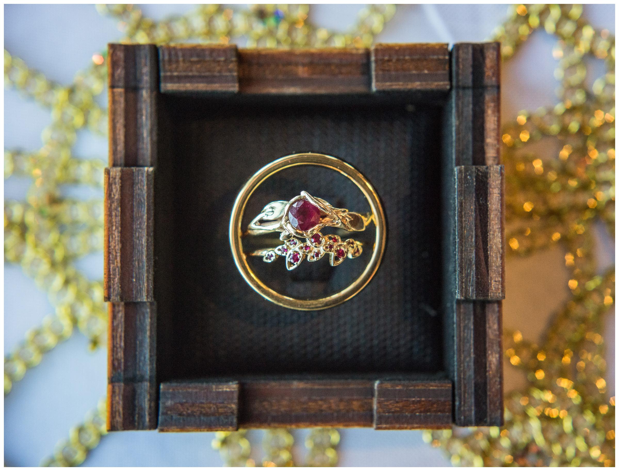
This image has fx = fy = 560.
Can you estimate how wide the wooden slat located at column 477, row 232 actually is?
0.3 inches
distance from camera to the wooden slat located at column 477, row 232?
3.0 inches
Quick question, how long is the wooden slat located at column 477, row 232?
2.0 inches
